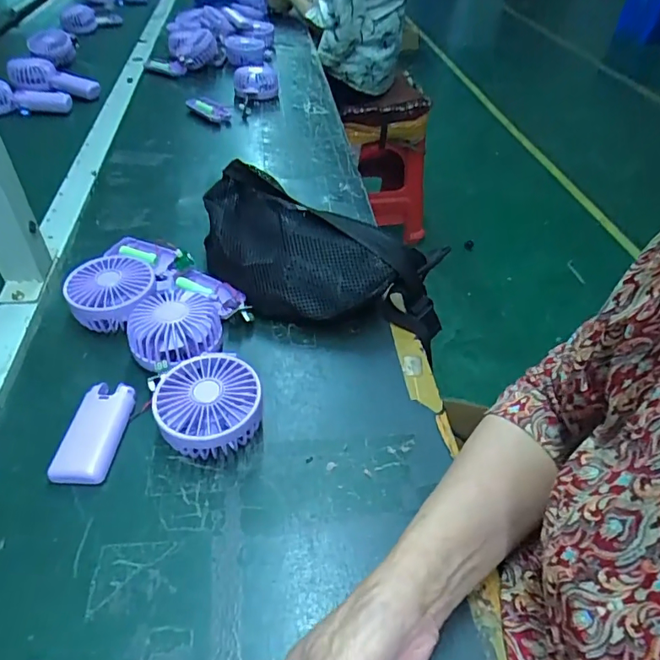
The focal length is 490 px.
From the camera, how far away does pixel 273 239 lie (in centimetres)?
54.7

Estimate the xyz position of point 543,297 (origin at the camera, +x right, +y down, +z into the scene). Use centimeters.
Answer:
(83.7, -12.7, 191.9)

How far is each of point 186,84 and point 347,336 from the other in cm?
79.3

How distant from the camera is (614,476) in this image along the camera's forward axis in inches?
9.86

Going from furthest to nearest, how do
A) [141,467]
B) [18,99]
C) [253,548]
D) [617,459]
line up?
[18,99] > [141,467] > [253,548] > [617,459]

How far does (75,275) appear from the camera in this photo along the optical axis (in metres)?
0.507

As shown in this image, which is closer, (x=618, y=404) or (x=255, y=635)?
(x=618, y=404)

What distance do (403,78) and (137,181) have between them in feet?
4.355

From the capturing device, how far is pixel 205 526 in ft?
1.210

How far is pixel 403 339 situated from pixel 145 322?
0.258m

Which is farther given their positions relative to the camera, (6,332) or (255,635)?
(6,332)

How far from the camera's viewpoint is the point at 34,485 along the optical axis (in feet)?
1.283

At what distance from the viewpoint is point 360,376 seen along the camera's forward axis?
1.584 feet

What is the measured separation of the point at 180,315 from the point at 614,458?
367mm

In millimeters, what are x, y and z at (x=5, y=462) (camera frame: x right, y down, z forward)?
(-268, 109, 405)

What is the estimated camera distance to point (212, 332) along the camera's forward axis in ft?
1.554

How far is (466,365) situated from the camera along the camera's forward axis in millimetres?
1589

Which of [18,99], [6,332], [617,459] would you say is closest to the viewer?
[617,459]

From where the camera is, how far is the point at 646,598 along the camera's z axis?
216 millimetres

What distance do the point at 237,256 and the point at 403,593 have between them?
0.383 m

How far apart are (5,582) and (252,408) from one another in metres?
0.203

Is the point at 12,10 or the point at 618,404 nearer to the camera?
the point at 618,404

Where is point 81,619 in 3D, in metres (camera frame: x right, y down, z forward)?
(-0.163, 0.190, 0.322)
